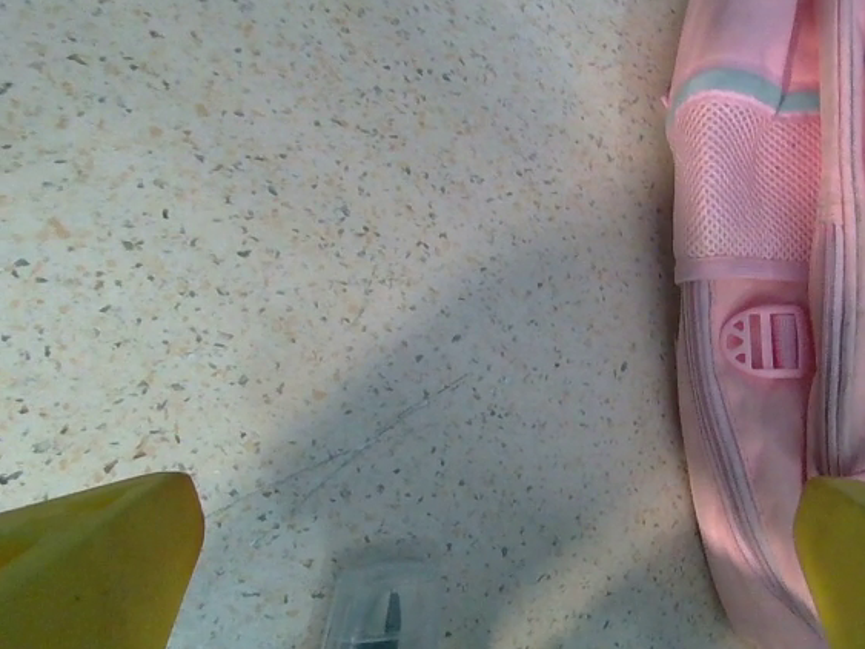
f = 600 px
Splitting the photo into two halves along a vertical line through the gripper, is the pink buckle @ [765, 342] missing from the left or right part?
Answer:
Left.
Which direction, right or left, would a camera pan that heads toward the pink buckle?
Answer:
Right.
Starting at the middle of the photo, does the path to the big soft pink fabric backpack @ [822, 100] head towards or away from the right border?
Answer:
Towards.
